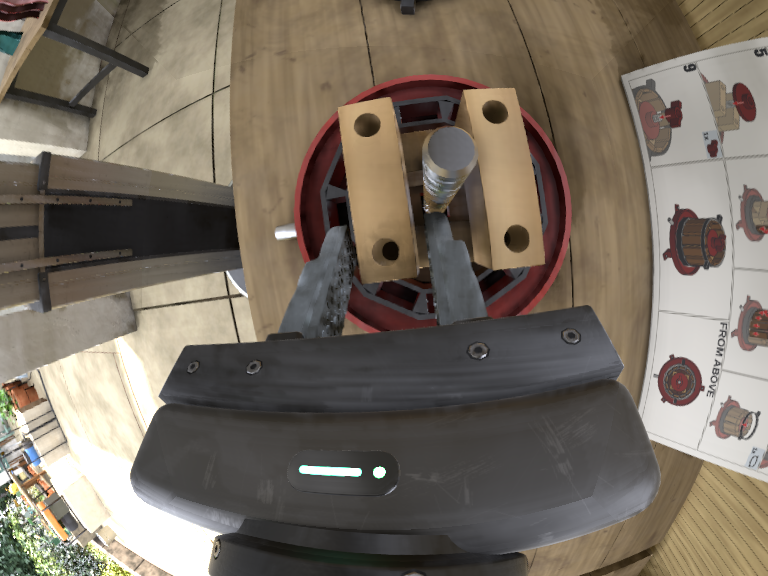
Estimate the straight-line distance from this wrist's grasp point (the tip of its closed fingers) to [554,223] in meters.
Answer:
0.150

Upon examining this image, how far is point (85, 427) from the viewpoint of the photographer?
5.360 ft

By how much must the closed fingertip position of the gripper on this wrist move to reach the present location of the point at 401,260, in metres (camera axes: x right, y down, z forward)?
(0.005, 0.014, -0.024)

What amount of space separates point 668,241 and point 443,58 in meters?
0.293

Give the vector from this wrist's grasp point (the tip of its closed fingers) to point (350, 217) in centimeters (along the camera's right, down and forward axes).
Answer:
(-2.6, -2.4, 6.0)

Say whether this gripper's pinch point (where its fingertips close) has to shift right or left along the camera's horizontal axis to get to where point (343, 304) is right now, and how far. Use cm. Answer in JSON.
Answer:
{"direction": "left", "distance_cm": 1.9}

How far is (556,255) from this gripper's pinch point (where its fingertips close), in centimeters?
14.5

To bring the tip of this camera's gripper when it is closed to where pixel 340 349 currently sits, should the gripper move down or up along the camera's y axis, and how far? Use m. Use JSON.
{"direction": "down", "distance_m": 0.039}

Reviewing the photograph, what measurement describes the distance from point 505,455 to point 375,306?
0.206m

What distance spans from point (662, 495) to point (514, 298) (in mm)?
500

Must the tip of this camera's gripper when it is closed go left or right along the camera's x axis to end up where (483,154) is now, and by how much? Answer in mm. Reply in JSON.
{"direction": "right", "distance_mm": 39}

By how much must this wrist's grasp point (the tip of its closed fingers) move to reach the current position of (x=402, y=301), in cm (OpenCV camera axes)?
(1.2, 3.6, 8.2)

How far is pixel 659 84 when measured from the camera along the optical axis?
6.75 inches

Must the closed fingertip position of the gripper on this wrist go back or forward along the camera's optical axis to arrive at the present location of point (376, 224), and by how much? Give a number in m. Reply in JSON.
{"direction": "back", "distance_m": 0.025}

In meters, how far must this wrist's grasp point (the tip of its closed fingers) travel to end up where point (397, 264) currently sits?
0.029

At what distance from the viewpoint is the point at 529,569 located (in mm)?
330

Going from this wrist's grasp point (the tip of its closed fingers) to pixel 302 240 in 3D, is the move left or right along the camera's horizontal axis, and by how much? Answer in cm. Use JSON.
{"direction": "left", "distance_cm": 6.6}

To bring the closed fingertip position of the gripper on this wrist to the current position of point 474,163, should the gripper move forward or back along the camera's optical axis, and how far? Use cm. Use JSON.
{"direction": "back", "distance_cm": 7.2}

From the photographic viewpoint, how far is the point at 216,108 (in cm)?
105.4

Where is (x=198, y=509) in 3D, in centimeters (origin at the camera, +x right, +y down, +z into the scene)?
(-3.5, 4.1, 3.9)
